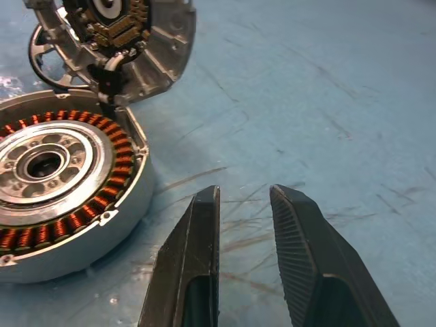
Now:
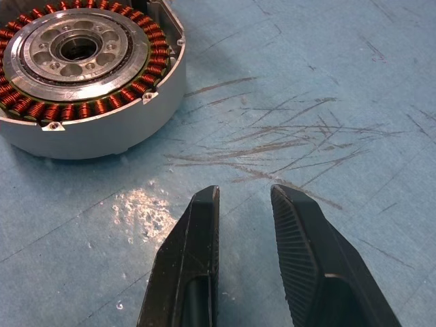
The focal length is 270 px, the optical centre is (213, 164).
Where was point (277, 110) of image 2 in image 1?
[248, 201]
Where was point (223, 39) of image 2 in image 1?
[193, 130]
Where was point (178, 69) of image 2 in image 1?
[139, 181]
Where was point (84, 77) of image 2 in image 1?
[45, 196]
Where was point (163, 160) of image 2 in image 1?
[130, 269]
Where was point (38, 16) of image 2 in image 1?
[10, 132]
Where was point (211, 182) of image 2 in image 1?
hidden
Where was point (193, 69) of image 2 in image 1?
[163, 164]
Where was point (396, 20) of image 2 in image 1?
[357, 97]
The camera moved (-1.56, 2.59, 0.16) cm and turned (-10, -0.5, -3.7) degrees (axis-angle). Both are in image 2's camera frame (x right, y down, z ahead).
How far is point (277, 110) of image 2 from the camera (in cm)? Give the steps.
Same point in image 1: (248, 201)
Lens distortion: small
Corrected for the turn = (248, 201) rotated by (10, 0.5, 3.7) degrees = (249, 156)
Shift in y = 156 − 110 = 46 px
Pixels from centre = 156 − 164 = -8 px
Depth = (focal length × move down − pixels from centre × move ahead) ÷ shift = (270 × 2.59 − (-8) × 0.16) ÷ 46 = (699.3 − (-1.28)) ÷ 46 = 700.58 ÷ 46 = 15.2 cm
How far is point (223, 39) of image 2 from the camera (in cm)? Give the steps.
Same point in image 1: (193, 130)
Lens distortion: small
Corrected for the turn = (193, 130) rotated by (10, 0.5, 3.7) degrees = (199, 79)
Shift in y = 79 − 39 = 40 px
Pixels from centre = 79 − 164 = -85 px
Depth = (focal length × move down − pixels from centre × move ahead) ÷ shift = (270 × 2.59 − (-85) × 0.16) ÷ 40 = (699.3 − (-13.6)) ÷ 40 = 712.9 ÷ 40 = 17.8 cm
